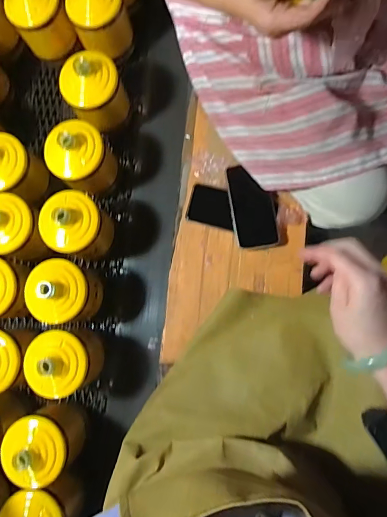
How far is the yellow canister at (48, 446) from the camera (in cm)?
60.6
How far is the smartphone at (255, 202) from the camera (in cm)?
68.4
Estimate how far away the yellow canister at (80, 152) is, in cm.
64.7
